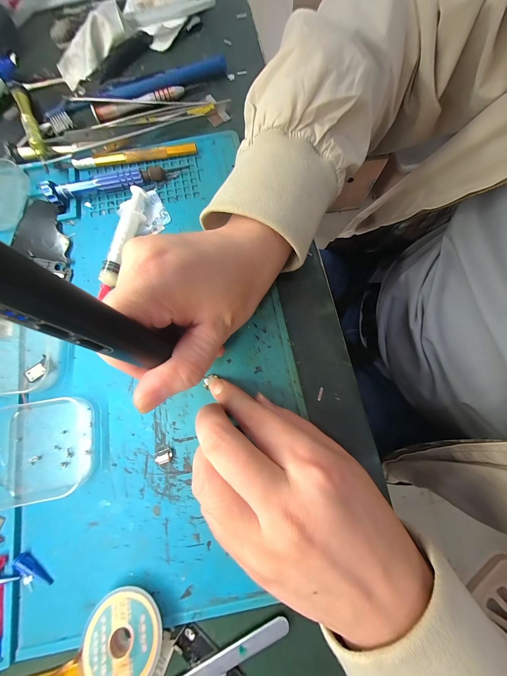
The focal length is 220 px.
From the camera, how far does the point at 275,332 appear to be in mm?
173

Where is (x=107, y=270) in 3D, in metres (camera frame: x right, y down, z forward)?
(-0.117, -0.054, 0.173)

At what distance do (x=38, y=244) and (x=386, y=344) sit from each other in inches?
16.16

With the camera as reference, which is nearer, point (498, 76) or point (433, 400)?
point (498, 76)

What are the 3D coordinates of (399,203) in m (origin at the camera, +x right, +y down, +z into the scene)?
(0.176, -0.163, 0.262)

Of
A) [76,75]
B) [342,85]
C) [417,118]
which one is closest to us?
[342,85]

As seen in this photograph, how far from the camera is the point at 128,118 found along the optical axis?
21.9 centimetres

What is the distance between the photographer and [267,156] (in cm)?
14.4

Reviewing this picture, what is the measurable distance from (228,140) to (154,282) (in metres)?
0.21

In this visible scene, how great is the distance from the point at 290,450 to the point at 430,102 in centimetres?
29.2

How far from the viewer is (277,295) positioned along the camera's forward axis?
0.584 feet

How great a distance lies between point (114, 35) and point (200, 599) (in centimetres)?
49.9

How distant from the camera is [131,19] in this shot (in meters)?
0.24

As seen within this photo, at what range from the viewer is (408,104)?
19.1 centimetres

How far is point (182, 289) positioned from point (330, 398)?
0.428ft

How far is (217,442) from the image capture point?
0.11m

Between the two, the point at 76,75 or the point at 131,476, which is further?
the point at 76,75

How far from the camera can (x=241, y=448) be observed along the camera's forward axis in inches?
4.13

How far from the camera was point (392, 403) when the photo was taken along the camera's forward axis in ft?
1.13

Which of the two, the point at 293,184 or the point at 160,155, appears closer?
the point at 293,184

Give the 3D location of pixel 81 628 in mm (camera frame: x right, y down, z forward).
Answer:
(-106, 180, 134)

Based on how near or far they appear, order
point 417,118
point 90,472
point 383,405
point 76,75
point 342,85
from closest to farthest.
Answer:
point 342,85, point 90,472, point 417,118, point 76,75, point 383,405

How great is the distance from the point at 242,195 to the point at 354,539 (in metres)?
0.19
